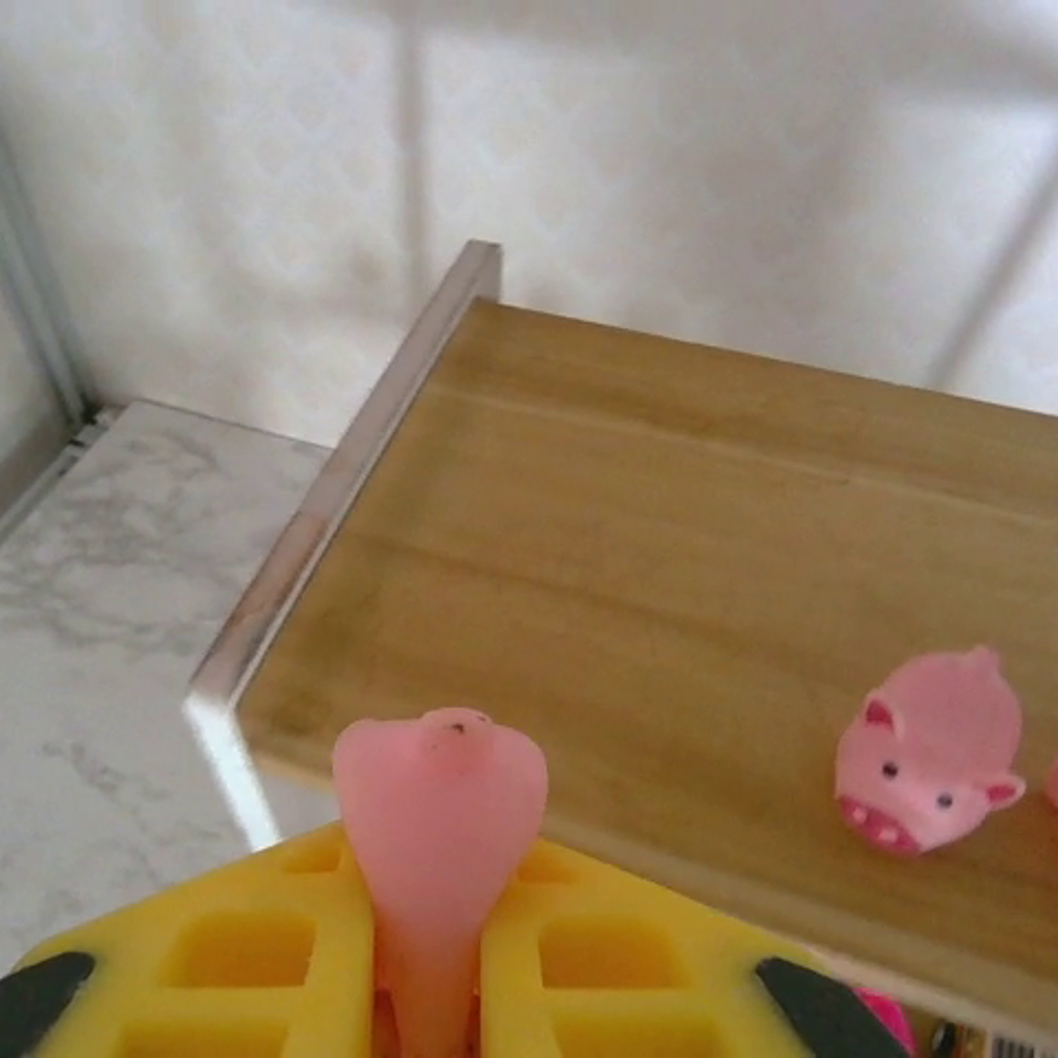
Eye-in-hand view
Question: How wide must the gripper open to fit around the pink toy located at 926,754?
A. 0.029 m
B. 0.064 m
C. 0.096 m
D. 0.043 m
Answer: D. 0.043 m

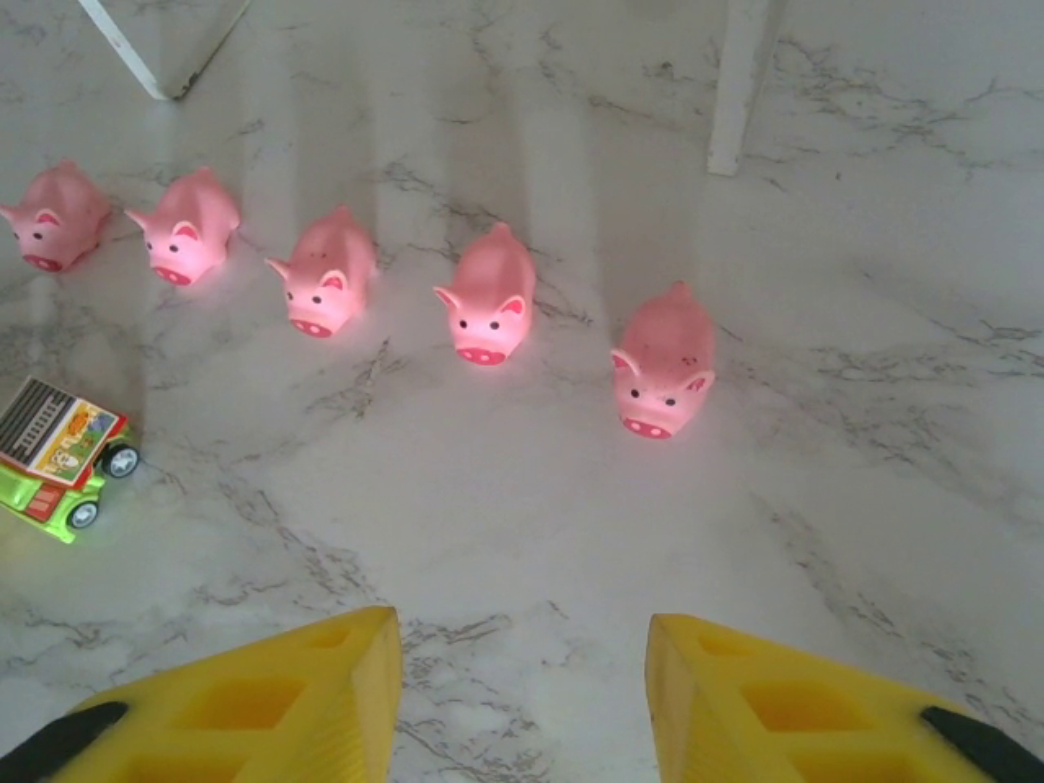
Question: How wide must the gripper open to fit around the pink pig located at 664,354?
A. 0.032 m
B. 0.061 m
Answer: A. 0.032 m

